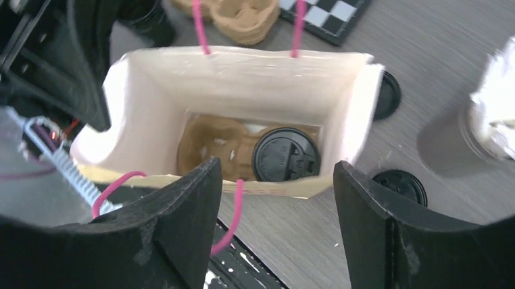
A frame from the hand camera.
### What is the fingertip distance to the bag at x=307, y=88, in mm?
191

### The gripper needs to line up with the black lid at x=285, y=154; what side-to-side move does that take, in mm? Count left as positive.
-7

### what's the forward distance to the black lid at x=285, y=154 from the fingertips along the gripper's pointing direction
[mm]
136

